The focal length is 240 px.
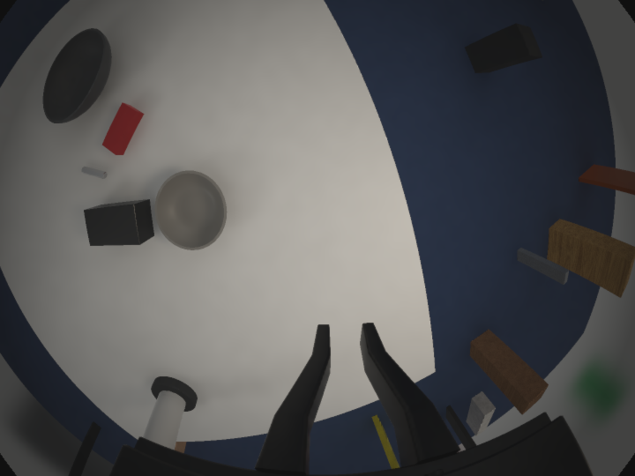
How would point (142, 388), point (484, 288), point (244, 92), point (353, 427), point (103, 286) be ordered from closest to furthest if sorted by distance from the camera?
point (244, 92) → point (103, 286) → point (142, 388) → point (484, 288) → point (353, 427)

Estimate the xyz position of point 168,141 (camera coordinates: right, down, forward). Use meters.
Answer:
(-0.170, -0.110, 0.220)

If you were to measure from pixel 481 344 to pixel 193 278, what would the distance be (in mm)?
1741

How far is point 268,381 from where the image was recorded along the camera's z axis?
339 millimetres

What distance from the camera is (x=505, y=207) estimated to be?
104.7 cm

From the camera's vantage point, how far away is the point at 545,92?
0.873 m

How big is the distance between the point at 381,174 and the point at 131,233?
29.5 cm

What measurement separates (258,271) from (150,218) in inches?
5.94

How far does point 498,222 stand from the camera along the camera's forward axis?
3.494ft

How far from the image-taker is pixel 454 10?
0.685m

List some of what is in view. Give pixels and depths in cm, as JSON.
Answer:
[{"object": "bowl", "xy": [190, 210], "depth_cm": 24.4}, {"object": "block", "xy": [119, 223], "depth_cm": 20.2}]

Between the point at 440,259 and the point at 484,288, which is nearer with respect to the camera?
the point at 440,259

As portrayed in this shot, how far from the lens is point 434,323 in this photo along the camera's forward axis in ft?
3.886

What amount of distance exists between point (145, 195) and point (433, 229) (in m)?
1.071

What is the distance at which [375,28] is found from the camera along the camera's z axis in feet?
2.327

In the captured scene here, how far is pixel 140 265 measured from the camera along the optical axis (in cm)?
25.5

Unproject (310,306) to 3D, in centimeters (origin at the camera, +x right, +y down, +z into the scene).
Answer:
(-0.9, 9.0, 30.5)
